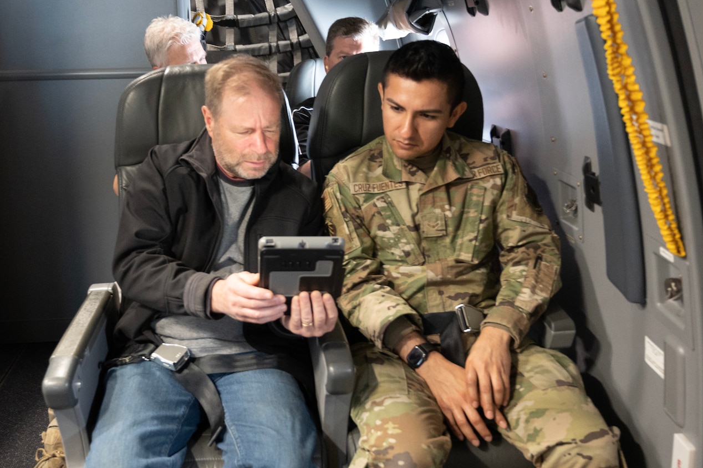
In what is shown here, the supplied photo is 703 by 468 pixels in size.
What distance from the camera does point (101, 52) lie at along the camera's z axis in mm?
3406

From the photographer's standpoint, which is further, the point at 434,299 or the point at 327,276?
the point at 434,299

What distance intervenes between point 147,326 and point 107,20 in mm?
1933

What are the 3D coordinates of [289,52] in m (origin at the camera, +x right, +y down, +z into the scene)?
(-0.50, -1.46, 5.65)

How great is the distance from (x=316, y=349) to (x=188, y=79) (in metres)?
1.01

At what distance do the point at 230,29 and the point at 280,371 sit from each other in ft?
13.7

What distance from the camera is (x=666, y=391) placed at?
177 cm

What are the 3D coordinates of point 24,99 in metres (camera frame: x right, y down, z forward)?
(-1.59, -0.65, 3.38)

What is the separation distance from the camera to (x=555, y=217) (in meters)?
2.47

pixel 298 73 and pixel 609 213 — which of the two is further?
pixel 298 73

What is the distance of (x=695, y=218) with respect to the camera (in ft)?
4.98

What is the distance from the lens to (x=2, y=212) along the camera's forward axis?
3.52 meters

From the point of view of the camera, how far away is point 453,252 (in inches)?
89.3

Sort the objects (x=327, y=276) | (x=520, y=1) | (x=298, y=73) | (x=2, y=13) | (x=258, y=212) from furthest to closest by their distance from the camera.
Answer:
(x=298, y=73)
(x=2, y=13)
(x=520, y=1)
(x=258, y=212)
(x=327, y=276)

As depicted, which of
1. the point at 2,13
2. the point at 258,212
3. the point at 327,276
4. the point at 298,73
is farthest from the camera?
the point at 298,73

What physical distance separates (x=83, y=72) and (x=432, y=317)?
2213 millimetres

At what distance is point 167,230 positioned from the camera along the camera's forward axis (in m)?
2.04

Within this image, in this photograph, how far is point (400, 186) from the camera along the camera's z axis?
2.28 meters

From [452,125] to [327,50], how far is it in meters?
1.96

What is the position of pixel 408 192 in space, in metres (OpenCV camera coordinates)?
(0.19, -0.14, 2.29)

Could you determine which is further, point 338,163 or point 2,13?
point 2,13

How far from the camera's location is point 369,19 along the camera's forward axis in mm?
5333

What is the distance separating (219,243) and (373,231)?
0.49 metres
